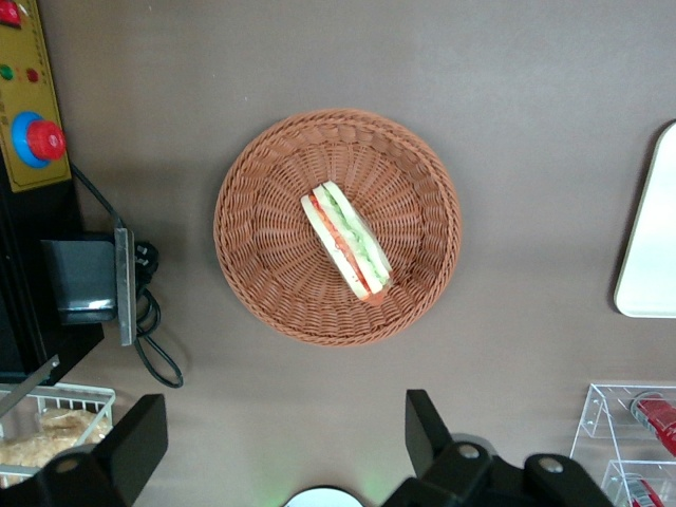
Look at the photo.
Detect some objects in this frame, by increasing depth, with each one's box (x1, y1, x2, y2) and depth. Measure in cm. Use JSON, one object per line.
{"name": "yellow control box", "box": [0, 0, 71, 192], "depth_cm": 42.2}
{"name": "sandwich", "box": [301, 181, 392, 305], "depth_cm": 44.9}
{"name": "brown wicker basket", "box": [214, 110, 461, 345], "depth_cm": 54.1}
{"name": "white tray", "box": [615, 124, 676, 318], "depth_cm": 56.3}
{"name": "white wire basket", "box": [0, 383, 115, 488], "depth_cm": 65.0}

